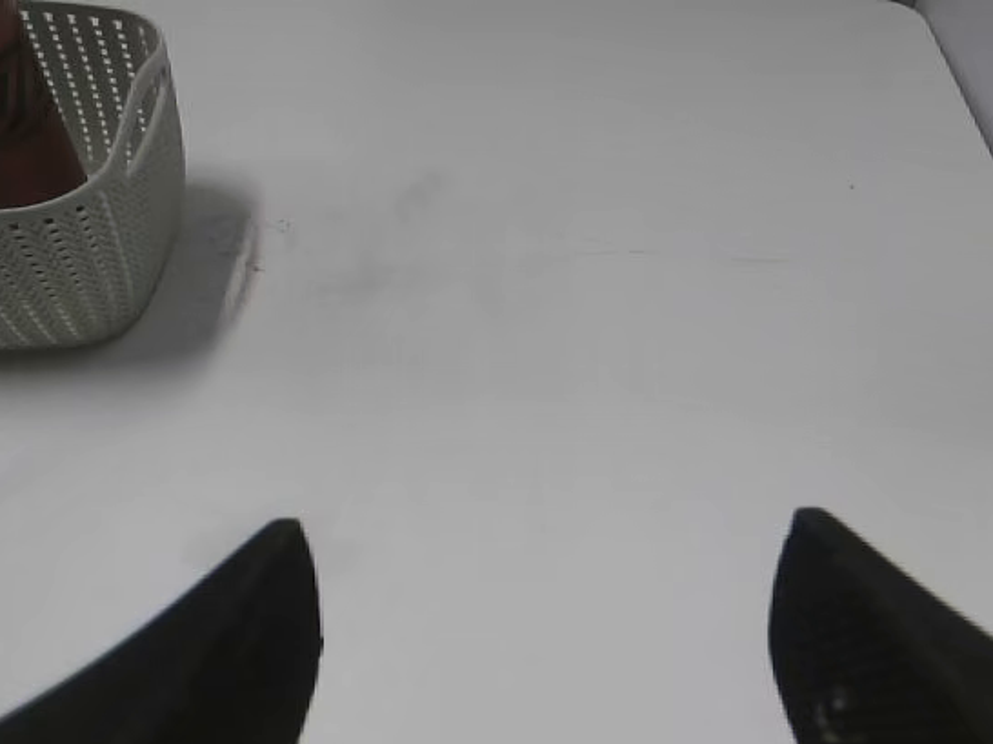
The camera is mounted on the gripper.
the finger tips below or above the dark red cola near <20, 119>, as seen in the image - below
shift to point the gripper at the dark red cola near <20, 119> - left 7.7 inches, then up 1.2 inches
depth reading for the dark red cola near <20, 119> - 13.5 inches
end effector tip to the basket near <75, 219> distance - 11.5 inches
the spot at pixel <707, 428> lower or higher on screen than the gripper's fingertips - higher
